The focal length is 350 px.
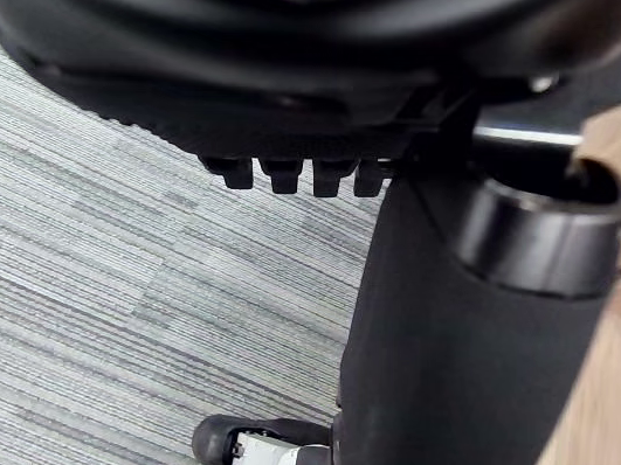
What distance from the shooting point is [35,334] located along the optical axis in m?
0.453

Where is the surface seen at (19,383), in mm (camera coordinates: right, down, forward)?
(-362, 188, 433)

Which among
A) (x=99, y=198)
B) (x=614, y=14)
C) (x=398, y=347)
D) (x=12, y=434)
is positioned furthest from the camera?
(x=99, y=198)

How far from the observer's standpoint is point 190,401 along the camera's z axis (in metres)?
0.470

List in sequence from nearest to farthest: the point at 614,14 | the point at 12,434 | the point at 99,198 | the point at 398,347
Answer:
the point at 614,14 → the point at 398,347 → the point at 12,434 → the point at 99,198

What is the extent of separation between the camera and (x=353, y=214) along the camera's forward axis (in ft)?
2.019

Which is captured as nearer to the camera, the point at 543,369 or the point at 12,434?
the point at 543,369

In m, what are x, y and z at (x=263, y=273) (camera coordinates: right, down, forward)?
(-0.073, 0.065, 0.545)

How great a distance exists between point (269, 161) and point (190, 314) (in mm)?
453

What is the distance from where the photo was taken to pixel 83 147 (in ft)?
1.766

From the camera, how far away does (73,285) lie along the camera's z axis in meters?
0.480

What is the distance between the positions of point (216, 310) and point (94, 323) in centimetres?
15.9

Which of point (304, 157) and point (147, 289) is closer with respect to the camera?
point (304, 157)

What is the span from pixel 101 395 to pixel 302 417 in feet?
0.876

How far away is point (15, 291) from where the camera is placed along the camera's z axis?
0.462 metres

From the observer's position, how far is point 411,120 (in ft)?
0.191

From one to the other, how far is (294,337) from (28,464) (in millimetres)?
353

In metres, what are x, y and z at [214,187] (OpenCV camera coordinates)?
(-0.156, -0.073, 0.569)

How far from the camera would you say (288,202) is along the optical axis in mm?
592

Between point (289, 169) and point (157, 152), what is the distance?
1.702 ft

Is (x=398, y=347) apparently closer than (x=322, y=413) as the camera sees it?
Yes

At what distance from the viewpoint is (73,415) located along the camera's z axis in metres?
0.437

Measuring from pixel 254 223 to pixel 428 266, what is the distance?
0.522 m
